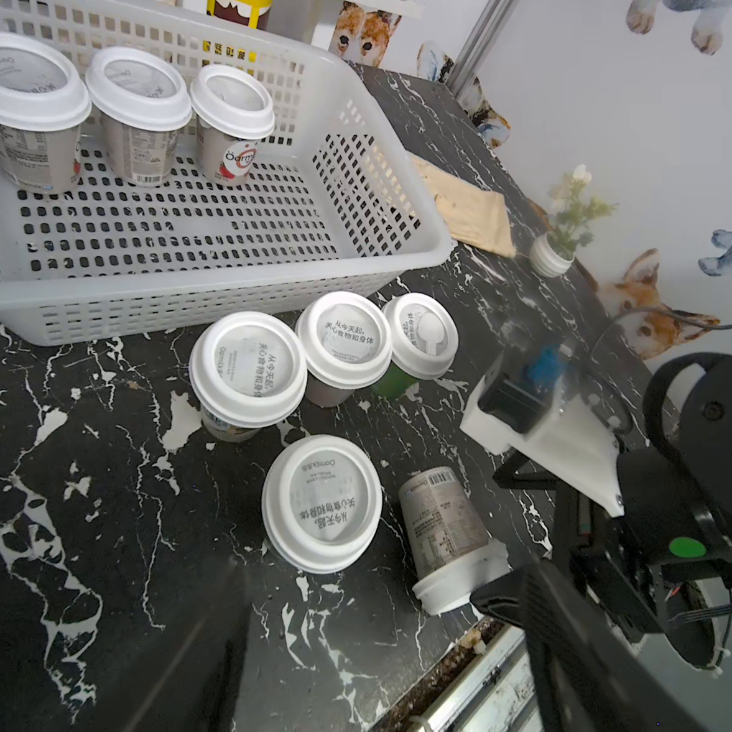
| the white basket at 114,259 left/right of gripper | Left |
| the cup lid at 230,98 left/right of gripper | Left |
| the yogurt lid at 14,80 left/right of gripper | Left |
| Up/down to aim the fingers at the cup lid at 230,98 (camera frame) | Up |
